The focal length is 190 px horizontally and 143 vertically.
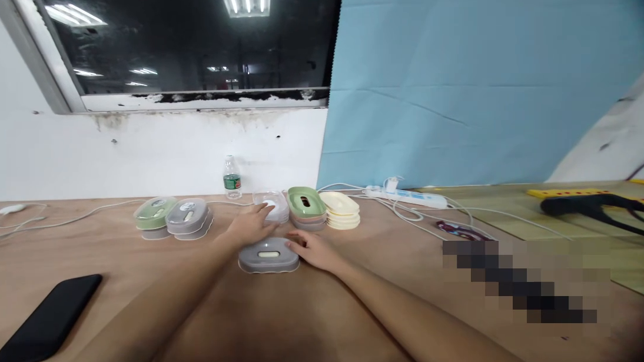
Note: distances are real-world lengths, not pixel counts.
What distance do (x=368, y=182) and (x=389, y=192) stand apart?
0.099 metres

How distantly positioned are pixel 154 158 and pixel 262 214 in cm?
48.8

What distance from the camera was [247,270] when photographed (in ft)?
1.273

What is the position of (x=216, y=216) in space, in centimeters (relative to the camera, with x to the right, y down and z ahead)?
(-34.0, 16.0, 55.3)

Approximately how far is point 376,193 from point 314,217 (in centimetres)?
37.4

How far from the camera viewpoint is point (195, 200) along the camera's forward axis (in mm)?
463

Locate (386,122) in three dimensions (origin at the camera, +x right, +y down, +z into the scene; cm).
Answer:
(20.5, -26.8, 74.1)

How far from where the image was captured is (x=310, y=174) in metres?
0.763

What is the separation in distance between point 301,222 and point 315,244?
0.386 ft

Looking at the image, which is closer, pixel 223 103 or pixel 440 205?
pixel 223 103

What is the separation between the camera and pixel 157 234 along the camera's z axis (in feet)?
1.339

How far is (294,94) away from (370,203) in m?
0.568

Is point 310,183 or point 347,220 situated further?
point 310,183

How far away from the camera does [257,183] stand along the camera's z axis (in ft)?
2.291

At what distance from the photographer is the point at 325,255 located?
406 millimetres

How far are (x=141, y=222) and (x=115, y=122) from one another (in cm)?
44.5

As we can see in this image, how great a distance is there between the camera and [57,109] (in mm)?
334

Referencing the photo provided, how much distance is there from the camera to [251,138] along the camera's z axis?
59.4 centimetres

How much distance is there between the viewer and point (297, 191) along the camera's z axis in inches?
22.28

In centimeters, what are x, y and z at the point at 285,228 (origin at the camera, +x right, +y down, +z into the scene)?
(-10.8, 18.3, 55.3)

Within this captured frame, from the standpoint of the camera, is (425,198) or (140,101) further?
(425,198)
